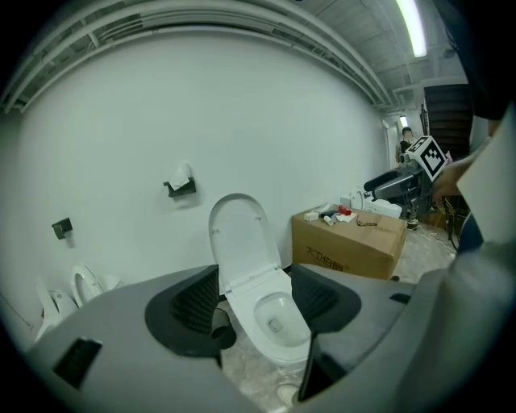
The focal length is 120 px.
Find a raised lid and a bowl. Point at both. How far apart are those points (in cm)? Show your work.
Raised lid: at (239, 238), depth ≈ 69.5 cm
Bowl: at (274, 319), depth ≈ 64.3 cm
Offset across the image ≈ 60.8 cm
Depth offset = 69.5 − 64.3 = 5.2 cm
Straight-line distance = √(offset across the image² + depth offset²) = √(60.8² + 5.2²) = 61.0 cm
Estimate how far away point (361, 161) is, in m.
1.57
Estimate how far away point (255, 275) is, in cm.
69.5
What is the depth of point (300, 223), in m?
1.00
